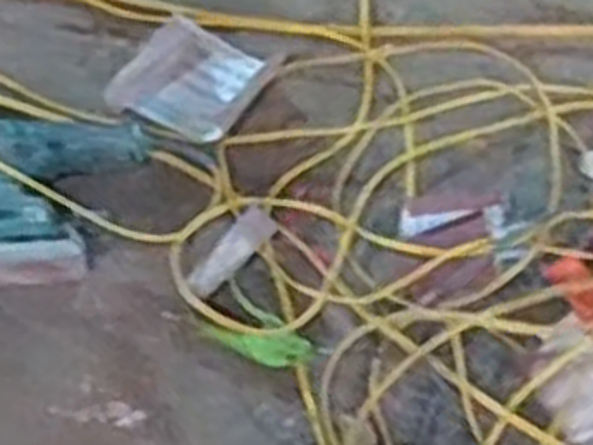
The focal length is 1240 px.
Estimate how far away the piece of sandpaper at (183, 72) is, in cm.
128.9
